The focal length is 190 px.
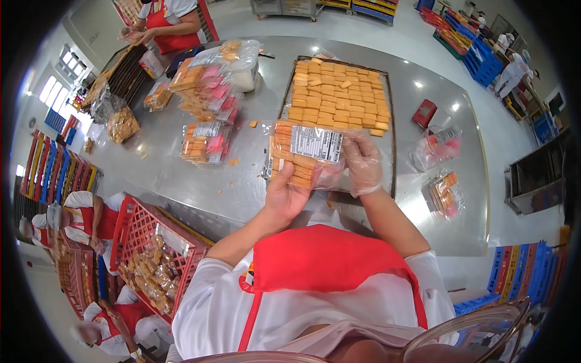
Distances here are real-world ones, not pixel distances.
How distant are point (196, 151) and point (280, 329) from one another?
44.4 centimetres

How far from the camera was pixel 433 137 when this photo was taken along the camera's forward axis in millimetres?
407

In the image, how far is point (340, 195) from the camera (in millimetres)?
457

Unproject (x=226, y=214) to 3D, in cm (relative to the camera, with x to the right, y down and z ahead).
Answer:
(-17.7, 8.1, 46.0)

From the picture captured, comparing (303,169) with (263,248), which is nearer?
(263,248)

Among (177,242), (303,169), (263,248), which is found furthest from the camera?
(177,242)

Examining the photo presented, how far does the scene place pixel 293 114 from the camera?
456 mm

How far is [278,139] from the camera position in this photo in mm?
298

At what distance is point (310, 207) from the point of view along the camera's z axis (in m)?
0.464

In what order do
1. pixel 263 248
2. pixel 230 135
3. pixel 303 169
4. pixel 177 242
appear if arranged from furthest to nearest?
pixel 177 242 > pixel 230 135 > pixel 303 169 > pixel 263 248

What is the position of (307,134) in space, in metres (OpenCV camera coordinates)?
(0.020, -0.075, 0.279)

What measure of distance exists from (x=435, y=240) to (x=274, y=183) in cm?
50.7

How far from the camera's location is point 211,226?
1.314 m

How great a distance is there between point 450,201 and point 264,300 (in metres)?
0.521

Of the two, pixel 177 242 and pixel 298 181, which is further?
pixel 177 242

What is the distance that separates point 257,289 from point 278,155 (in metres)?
0.208

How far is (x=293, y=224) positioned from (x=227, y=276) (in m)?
0.255

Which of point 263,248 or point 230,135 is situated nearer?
point 263,248

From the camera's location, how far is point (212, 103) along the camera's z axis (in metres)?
0.385

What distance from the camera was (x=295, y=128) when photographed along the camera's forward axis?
0.282 meters

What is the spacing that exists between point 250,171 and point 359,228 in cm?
31.7

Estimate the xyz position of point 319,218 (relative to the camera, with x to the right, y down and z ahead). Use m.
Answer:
(0.062, 0.087, 0.448)

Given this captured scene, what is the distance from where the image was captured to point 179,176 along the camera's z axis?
1.607ft
